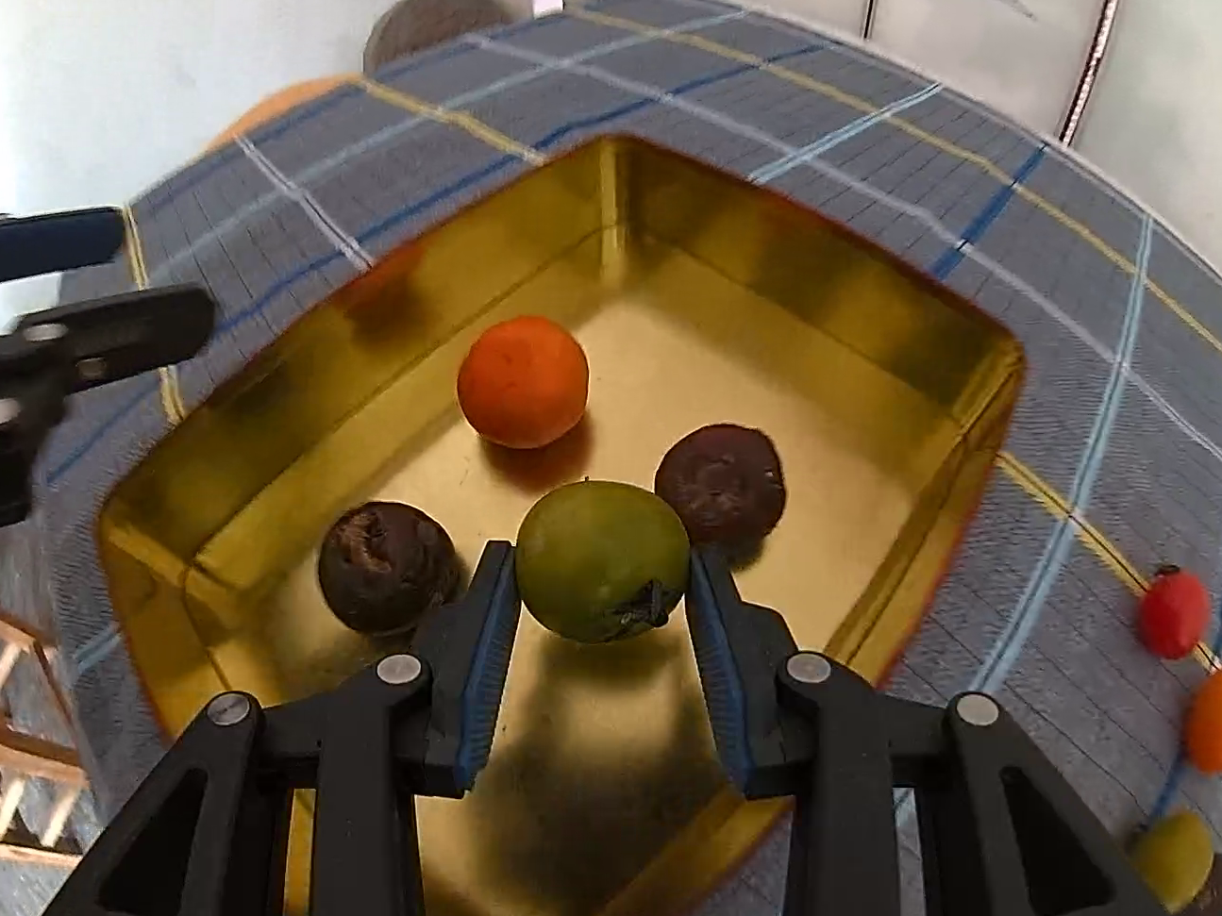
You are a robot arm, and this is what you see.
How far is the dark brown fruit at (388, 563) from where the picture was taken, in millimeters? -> The depth is 138 millimeters.
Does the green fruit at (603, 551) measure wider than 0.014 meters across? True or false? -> True.
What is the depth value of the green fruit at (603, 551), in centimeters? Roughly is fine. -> 11 centimeters or so.
